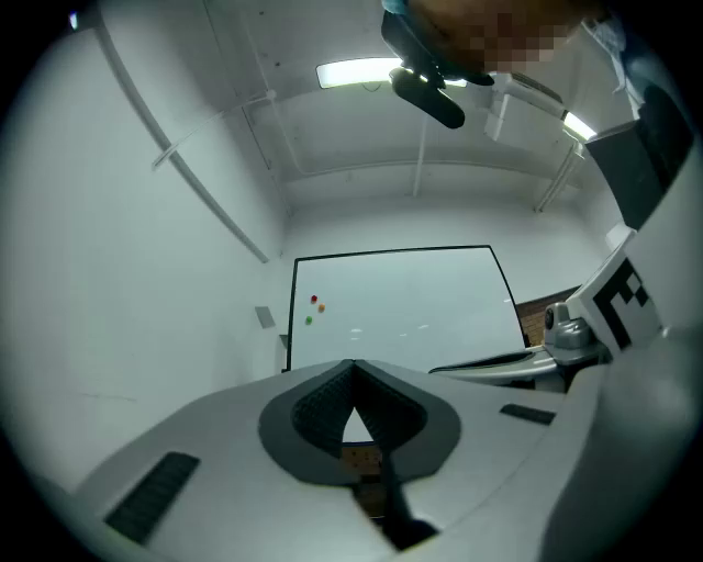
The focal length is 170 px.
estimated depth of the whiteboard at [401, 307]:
0.72 m
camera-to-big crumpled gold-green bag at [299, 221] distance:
big crumpled gold-green bag not visible
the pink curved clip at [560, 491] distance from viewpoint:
no pink curved clip in view
